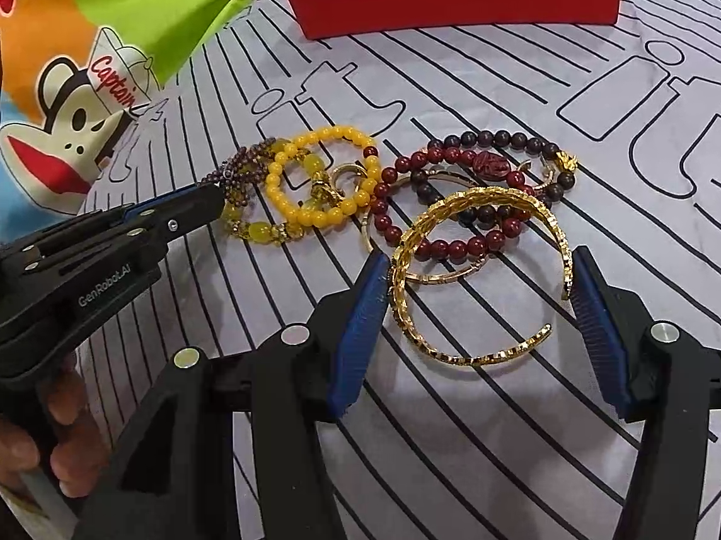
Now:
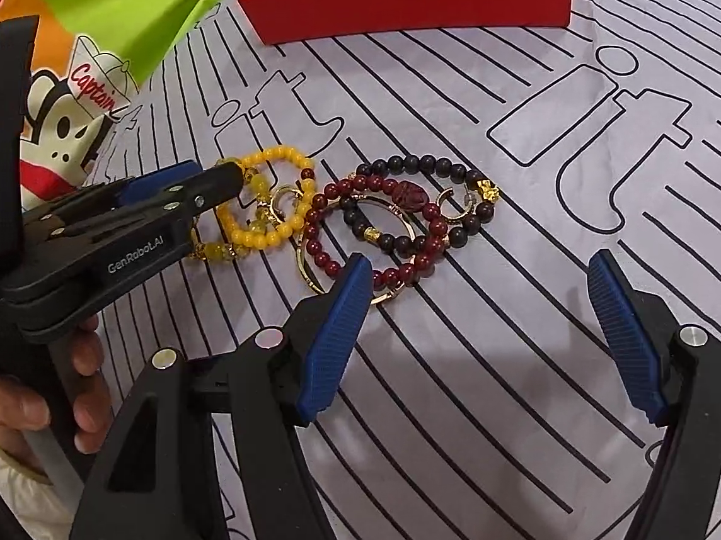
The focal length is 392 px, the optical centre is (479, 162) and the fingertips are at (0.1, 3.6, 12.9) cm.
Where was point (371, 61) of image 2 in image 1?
[427, 51]
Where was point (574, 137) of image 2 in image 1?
[638, 116]
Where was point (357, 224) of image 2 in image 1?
[432, 197]
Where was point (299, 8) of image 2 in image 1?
[348, 0]
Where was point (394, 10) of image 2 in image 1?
[446, 5]
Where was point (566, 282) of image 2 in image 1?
[653, 244]
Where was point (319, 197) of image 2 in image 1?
[388, 170]
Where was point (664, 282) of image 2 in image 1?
out of view
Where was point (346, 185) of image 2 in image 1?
[420, 158]
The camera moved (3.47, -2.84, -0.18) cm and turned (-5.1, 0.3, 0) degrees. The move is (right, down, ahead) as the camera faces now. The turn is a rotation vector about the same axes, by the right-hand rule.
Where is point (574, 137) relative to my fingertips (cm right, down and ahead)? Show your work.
Match in image 1: (638, 116)
Lens distortion: too large to triangulate
Depth ≈ 18.8 cm
Right of the camera = (x - centre x) * depth / focal length = (574 - 479) * 18.8 / 392 = 4.6 cm
Down from the camera = (y - centre y) * depth / focal length = (137 - 162) * 18.8 / 392 = -1.2 cm
Offset = (right, down, depth) - fingertips = (4.6, -1.2, 18.8) - (0.1, 3.6, 12.9) = (4.5, -4.8, 5.9) cm
Between the fingers? no
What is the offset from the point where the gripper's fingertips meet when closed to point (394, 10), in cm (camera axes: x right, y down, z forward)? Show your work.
Match in image 1: (446, 5)
Lens distortion: too large to triangulate
Depth ≈ 23.9 cm
Right of the camera ≈ -5.6 cm
Down from the camera ≈ -10.0 cm
Offset = (right, down, depth) - fingertips = (-5.6, -10.0, 23.9) - (0.1, 3.6, 12.9) = (-5.7, -13.6, 11.0) cm
Between the fingers? no
